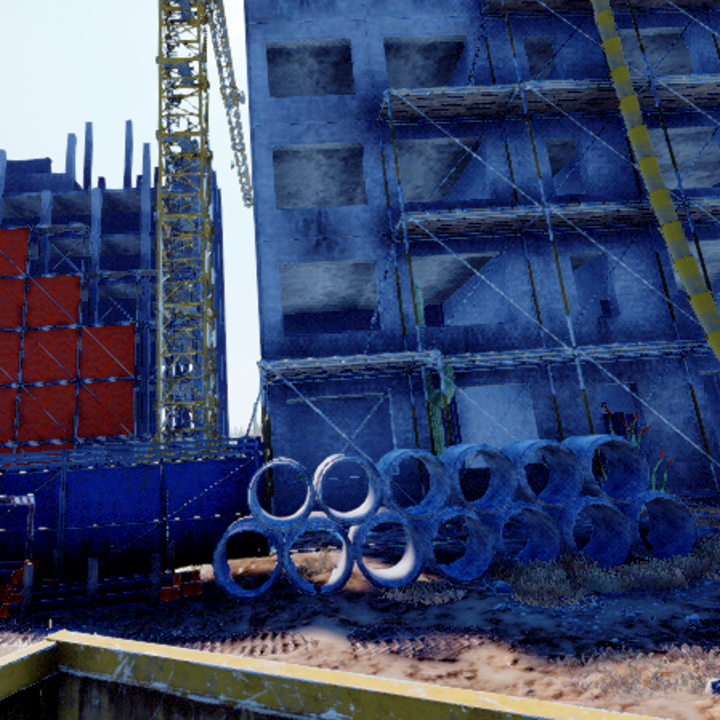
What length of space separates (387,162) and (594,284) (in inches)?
354

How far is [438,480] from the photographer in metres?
10.4

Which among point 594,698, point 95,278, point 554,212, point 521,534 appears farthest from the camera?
point 95,278

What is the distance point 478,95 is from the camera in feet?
50.3

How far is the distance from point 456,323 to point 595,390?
7.47m

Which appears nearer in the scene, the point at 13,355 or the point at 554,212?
the point at 554,212

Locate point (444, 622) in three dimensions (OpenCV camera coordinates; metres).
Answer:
(1.16, 3.71, 7.96)

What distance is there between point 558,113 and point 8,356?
36.5 metres

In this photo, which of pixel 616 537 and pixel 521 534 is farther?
pixel 521 534

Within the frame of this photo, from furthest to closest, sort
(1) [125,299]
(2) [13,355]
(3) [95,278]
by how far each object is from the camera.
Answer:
(1) [125,299] → (3) [95,278] → (2) [13,355]

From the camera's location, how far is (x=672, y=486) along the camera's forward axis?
15.5 meters

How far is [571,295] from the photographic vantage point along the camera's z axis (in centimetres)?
1606

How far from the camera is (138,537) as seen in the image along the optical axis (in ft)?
33.8

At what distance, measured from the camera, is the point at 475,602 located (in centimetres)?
853

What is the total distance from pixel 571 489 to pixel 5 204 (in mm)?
46499

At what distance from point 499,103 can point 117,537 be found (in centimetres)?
1586

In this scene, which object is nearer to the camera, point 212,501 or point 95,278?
point 212,501

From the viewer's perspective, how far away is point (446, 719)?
5.93 feet

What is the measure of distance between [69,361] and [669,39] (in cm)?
3754

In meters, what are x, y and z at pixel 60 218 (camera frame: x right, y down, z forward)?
(-26.60, -12.52, 41.89)

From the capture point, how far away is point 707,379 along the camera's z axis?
987 inches

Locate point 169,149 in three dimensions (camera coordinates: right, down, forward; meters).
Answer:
(-11.59, -12.77, 28.93)

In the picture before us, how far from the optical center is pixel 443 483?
1011cm
